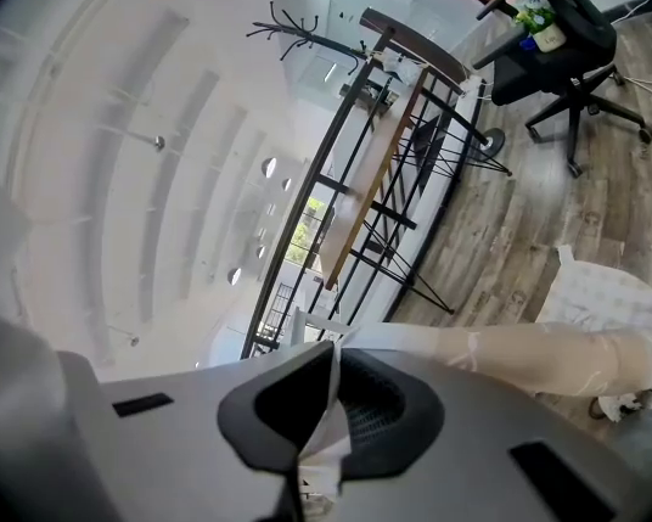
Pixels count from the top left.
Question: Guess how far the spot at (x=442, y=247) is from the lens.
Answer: 1.090 m

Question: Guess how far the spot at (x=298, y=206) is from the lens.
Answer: 1.181 m

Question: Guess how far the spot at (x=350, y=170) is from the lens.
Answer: 1.204 m

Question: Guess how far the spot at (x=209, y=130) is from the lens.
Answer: 2.912 m

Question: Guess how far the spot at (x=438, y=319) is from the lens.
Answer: 0.945 m

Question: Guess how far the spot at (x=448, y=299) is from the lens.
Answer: 0.924 m

